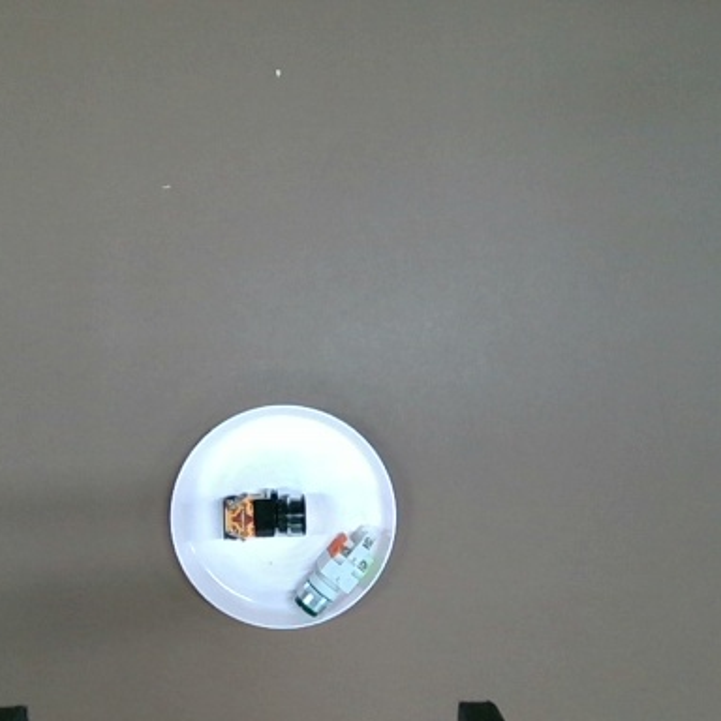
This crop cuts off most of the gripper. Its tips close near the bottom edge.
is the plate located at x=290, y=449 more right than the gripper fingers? Yes
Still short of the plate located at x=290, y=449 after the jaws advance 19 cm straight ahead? Yes
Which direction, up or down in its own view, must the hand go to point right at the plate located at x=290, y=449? up
